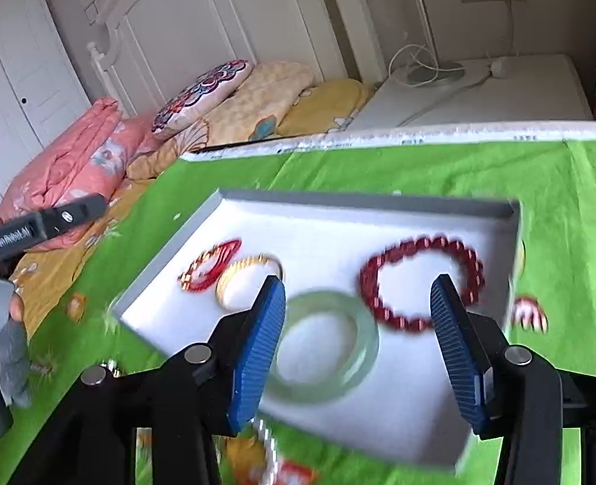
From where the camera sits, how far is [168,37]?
1247 mm

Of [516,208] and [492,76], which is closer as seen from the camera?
[516,208]

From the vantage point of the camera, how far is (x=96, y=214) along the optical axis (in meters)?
0.234

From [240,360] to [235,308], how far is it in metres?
0.200

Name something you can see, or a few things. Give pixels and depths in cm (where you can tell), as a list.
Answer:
- pale green jade bangle (322, 346)
- gold bangle (247, 272)
- dark red bead bracelet (423, 290)
- white tray (479, 219): 22.6 cm
- white nightstand (502, 88): 63.6 cm
- pearl string (261, 468)

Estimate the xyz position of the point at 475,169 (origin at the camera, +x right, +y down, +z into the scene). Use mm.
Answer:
(153, -61, 285)

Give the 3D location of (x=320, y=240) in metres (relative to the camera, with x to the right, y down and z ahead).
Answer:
(0.018, -0.002, 0.298)

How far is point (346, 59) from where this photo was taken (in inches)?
38.73

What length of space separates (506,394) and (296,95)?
104.2cm

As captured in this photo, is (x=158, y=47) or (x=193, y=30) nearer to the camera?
(x=193, y=30)

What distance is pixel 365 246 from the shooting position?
0.273 m

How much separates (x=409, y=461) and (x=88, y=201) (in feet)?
0.804

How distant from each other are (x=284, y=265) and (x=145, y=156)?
3.333ft

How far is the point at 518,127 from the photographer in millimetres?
299

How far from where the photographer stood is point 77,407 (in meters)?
0.064

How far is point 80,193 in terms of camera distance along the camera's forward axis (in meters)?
1.022

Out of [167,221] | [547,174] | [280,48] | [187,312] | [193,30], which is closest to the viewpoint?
[547,174]

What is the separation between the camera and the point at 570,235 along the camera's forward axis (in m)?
0.196
